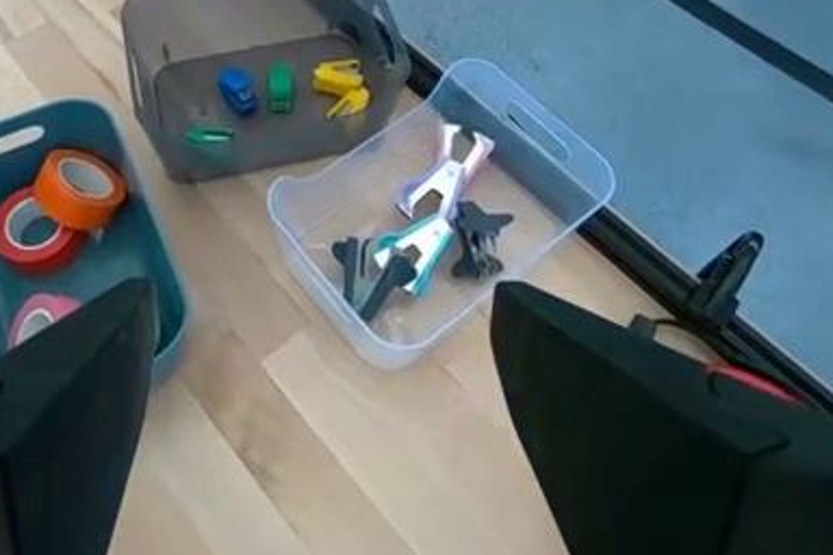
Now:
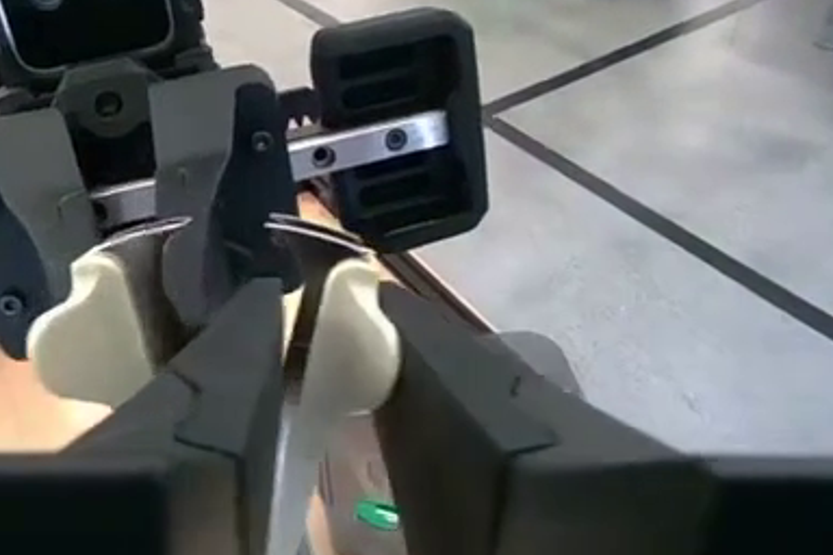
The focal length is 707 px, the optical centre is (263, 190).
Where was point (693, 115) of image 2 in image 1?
out of view
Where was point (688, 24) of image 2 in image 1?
out of view
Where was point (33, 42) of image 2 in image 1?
moved
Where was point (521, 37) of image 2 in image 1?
out of view
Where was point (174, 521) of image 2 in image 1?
on the gripper
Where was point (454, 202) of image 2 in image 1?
moved
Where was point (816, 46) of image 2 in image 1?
out of view
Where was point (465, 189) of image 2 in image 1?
moved
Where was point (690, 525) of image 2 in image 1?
on the gripper
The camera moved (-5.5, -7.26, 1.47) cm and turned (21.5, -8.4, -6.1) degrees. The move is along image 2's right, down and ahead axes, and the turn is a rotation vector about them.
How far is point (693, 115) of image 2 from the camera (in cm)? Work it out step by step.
Same point in image 1: out of view, so can't triangulate
Depth by eye ~ 244.3 cm
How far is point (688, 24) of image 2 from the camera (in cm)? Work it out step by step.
Same point in image 1: out of view, so can't triangulate
Depth by eye ~ 296.9 cm
